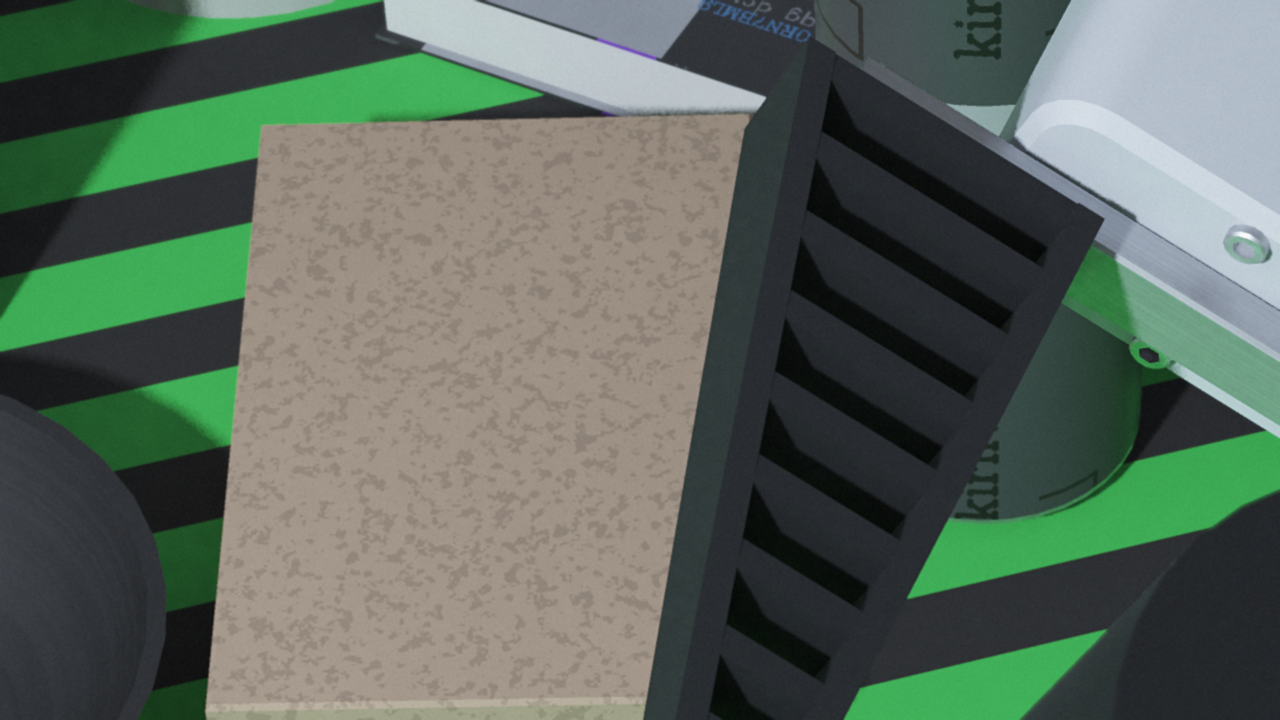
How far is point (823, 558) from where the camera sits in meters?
0.538

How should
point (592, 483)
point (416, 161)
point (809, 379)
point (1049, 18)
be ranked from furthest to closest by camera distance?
point (416, 161)
point (592, 483)
point (1049, 18)
point (809, 379)

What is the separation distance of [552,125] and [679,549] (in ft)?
1.188

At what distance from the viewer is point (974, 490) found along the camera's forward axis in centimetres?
86.1

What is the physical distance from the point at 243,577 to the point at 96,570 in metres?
0.031

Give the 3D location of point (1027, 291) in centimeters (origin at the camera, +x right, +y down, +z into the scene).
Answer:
(4.1, -0.7, 55.4)

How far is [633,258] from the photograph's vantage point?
0.874 meters

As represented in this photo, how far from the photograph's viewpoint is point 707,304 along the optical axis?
34.07 inches

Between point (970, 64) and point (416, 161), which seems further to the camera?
point (416, 161)

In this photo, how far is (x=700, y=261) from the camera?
0.872 metres

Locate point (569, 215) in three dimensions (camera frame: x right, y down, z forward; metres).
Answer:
(-0.012, -0.024, 0.882)

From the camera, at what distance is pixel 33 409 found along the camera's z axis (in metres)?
0.900

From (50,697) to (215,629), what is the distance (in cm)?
3.9

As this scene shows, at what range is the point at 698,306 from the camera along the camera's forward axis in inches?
34.06

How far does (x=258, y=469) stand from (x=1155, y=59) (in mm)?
307

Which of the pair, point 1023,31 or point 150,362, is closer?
point 1023,31

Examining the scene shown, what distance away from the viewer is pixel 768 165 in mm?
558

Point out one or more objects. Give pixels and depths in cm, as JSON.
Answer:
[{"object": "box", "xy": [465, 414], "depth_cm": 85.0}]
